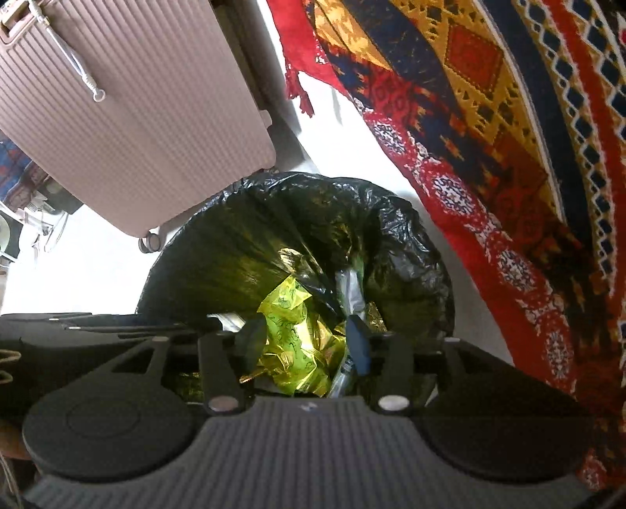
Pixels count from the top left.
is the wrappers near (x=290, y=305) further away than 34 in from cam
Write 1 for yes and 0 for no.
0

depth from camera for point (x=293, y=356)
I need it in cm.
34.9 cm.

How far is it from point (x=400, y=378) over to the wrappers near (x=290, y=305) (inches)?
13.1 in.

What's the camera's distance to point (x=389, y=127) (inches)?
6.1 in.

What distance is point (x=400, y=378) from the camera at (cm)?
6.6 cm.

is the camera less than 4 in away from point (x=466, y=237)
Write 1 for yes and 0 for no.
0

